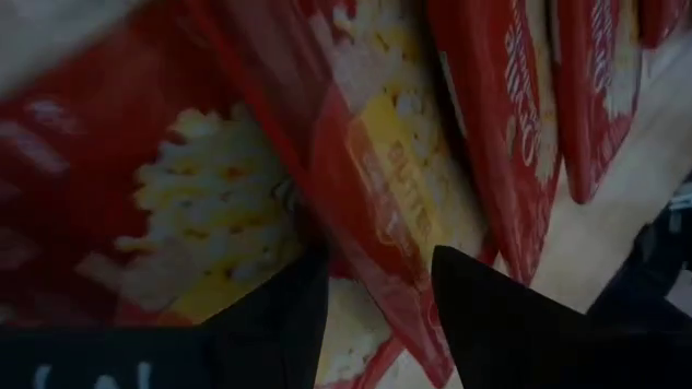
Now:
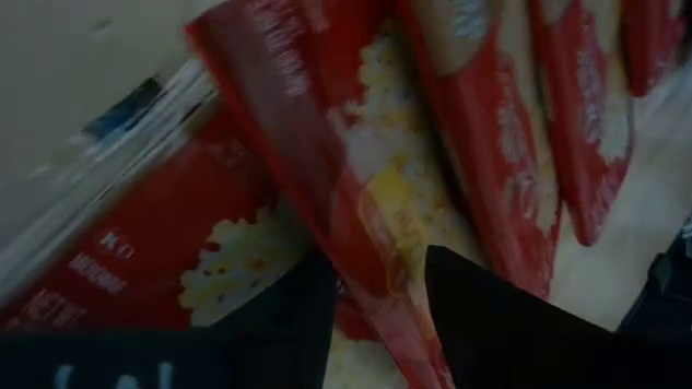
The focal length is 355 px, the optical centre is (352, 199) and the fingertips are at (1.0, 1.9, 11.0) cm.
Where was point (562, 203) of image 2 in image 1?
[561, 159]
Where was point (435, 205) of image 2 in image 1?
[432, 149]
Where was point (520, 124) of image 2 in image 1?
[527, 60]
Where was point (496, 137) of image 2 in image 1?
[502, 69]
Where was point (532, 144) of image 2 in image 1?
[536, 88]
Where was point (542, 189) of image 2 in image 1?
[543, 139]
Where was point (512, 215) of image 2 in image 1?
[512, 159]
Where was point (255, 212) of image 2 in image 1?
[230, 107]
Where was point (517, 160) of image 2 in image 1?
[521, 98]
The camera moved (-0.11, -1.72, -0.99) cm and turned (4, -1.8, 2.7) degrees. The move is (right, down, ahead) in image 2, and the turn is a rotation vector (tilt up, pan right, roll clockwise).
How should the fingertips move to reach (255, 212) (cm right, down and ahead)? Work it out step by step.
Match in image 1: (230, 107)
Lens distortion: small
Without the rotation = (230, 107) rotated by (-4, 1.8, -2.7) degrees = (241, 139)
Shift in y = 139 - 212 = -73 px
Pixels from centre = 139 - 199 = -60 px
Depth = (focal length × move down - pixels from centre × move ahead) / shift = (355 × (-1.72) - (-60) × (-0.99)) / (-73) = (-610.6 - 59.4) / (-73) = -670 / (-73) = 9.2 cm
Right of the camera = (x - centre x) × depth / focal length = (255 - 352) × 9.2 / 355 = -2.5 cm
Down from the camera = (y - centre y) × depth / focal length = (212 - 199) × 9.2 / 355 = 0.3 cm
From the fingertips = (right, down, depth) - fingertips = (-2.5, 0.3, 9.2) - (1.0, 1.9, 11.0) = (-3.5, -1.6, -1.8) cm
If I closed now, would that point be between the fingertips? no
